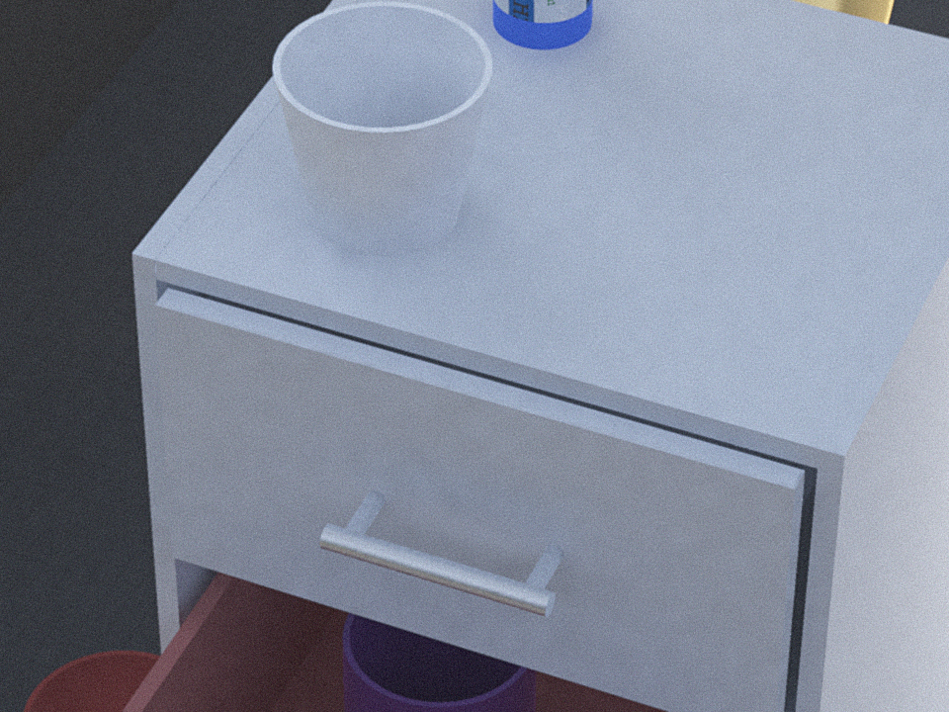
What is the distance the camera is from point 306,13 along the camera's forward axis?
2508mm

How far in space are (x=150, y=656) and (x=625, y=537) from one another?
552 millimetres

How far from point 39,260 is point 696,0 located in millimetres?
749

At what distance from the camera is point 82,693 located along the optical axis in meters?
1.984

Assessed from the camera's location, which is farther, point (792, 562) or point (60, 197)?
point (60, 197)

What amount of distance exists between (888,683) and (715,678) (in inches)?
6.68

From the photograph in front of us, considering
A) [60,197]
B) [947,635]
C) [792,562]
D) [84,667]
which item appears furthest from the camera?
[60,197]

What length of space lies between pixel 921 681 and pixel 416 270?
1.276 feet

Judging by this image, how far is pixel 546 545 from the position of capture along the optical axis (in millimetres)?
1513

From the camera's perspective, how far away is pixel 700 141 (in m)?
1.584

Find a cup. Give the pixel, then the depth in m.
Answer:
(383, 87), 1.548 m

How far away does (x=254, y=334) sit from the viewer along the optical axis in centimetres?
150.6

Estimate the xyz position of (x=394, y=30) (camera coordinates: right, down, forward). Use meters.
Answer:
(-0.034, -0.138, 1.534)

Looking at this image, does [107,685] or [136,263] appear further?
[107,685]

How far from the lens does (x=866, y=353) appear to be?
1477mm

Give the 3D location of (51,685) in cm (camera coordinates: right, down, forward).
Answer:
(-22.9, 17.9, 196.8)

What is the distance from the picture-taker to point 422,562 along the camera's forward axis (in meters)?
1.501

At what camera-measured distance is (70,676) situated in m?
1.977
